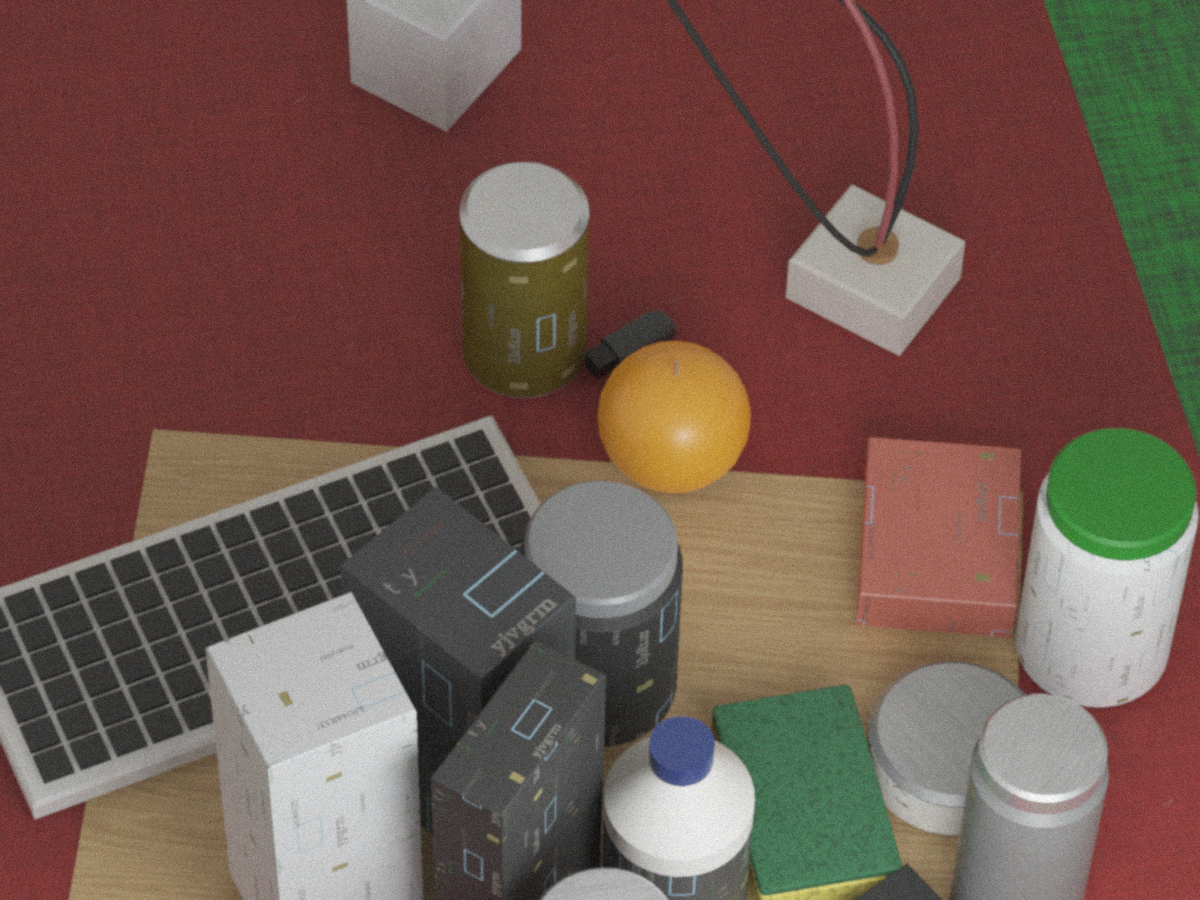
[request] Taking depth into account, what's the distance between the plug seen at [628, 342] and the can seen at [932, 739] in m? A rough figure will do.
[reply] 0.3
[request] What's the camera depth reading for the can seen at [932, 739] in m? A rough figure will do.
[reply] 2.1
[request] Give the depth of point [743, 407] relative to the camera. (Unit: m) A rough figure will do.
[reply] 2.2
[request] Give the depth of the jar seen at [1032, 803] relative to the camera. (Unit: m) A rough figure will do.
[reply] 1.9
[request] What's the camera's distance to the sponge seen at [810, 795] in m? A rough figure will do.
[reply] 2.0
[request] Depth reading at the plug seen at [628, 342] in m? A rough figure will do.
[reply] 2.2
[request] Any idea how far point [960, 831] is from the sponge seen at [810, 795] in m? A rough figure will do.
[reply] 0.1
